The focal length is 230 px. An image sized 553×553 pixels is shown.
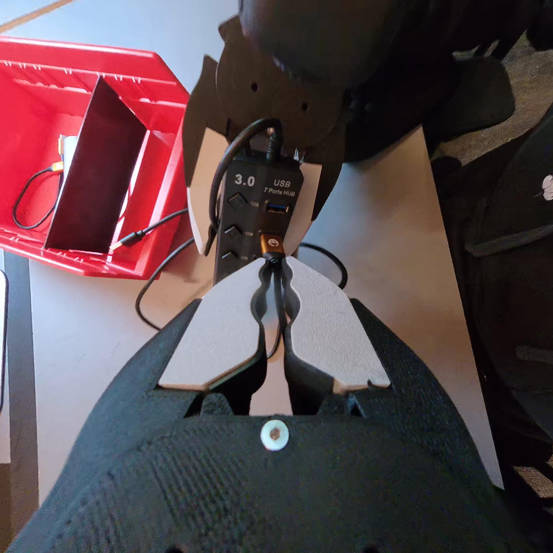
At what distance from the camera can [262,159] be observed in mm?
134

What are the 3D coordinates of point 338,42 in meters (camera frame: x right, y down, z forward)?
(0.017, -0.063, 0.062)

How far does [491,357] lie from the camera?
232 millimetres

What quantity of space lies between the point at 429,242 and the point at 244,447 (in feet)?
0.911

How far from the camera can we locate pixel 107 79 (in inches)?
9.98

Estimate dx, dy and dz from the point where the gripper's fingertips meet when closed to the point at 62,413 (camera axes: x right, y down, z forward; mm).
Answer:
(-294, 197, 175)

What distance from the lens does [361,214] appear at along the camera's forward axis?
0.268m

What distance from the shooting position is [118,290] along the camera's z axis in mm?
319

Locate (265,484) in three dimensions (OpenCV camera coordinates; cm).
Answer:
(-0.2, 3.9, 4.3)

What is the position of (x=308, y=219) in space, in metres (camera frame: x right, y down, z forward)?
(0.025, -0.044, 0.180)

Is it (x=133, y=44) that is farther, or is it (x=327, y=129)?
(x=133, y=44)

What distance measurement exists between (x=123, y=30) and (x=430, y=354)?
23.92 inches

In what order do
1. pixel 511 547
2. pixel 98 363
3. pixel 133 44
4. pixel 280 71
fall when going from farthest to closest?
pixel 133 44, pixel 98 363, pixel 280 71, pixel 511 547

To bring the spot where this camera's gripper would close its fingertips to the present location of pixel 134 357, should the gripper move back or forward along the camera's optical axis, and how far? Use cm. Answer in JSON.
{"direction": "back", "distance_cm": 7.4}

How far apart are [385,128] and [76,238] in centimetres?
37.3

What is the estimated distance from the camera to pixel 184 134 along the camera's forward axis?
143 mm

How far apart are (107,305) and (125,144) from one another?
215 mm

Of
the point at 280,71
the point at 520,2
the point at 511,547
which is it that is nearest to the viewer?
the point at 511,547

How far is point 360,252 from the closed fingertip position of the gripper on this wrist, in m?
0.156

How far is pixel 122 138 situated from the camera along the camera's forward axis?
0.294m

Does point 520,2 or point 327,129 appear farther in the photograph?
point 520,2

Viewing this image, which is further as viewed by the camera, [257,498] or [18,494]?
[18,494]

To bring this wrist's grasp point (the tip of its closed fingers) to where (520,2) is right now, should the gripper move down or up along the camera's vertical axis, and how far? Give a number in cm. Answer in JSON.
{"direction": "up", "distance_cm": 23.6}

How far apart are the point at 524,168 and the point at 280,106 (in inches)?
8.82

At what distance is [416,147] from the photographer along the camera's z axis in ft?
0.858

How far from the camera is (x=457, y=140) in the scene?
3.014 feet

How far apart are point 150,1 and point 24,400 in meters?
0.608
